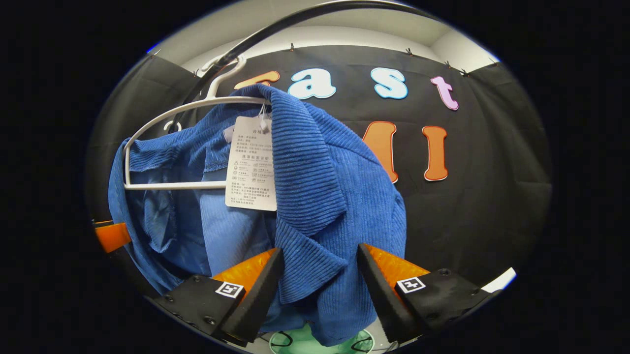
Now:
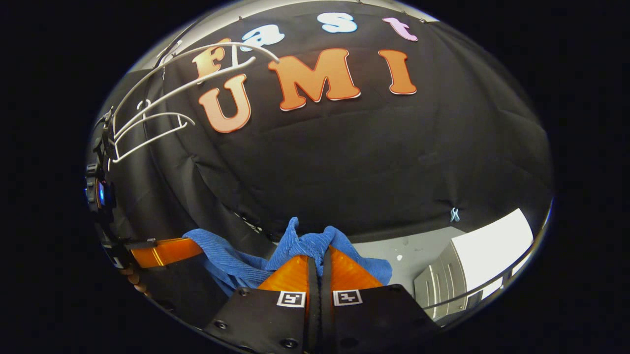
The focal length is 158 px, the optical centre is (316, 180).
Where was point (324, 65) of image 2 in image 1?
[370, 143]
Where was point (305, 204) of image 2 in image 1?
hidden
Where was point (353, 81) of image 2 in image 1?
[393, 165]
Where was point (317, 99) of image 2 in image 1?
hidden
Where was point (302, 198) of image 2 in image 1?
hidden
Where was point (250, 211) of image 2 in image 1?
hidden
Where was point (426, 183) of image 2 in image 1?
[435, 262]
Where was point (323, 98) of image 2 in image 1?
hidden
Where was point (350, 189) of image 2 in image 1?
hidden
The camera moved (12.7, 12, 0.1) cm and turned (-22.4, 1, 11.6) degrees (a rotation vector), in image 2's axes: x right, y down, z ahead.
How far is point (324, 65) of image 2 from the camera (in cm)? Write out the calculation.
Same point in image 1: (370, 143)
Lens distortion: too large to triangulate
Depth ≈ 53.2 cm
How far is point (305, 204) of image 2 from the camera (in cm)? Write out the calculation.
Same point in image 1: hidden, so can't triangulate
Depth ≈ 93.7 cm
